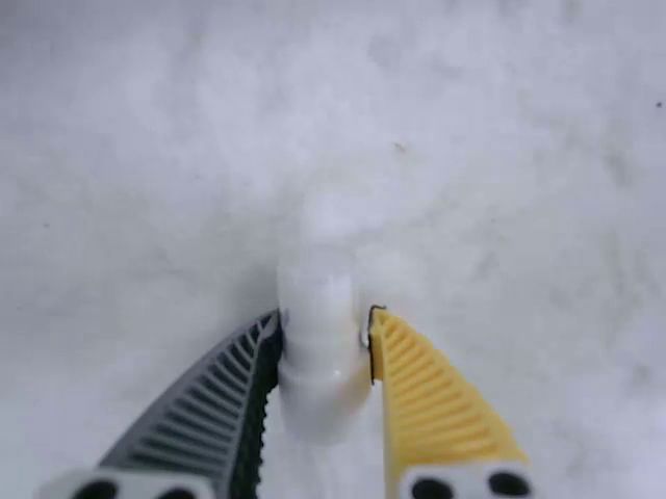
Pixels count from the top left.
Distance of the surface at (35,46) from the lens? A rough figure will do.
Answer:
Around 5 in
Which one is farther, camera-wise: the surface at (54,465) or the surface at (136,58)?
Answer:
The surface at (54,465)
Can you tell how far the surface at (65,19) is from the camera? A rough figure will do.
Answer:
Around 5 in
Less than 2.2 in from the camera: is that where the surface at (324,56) is?
Answer:
Nope
What's the z-distance of the surface at (472,217) from the camera? A rough figure will do.
Answer:
Around 5 in
Compute the depth of the surface at (623,405) in camera coordinates. A rough figure will do.
Answer:
Around 6 in
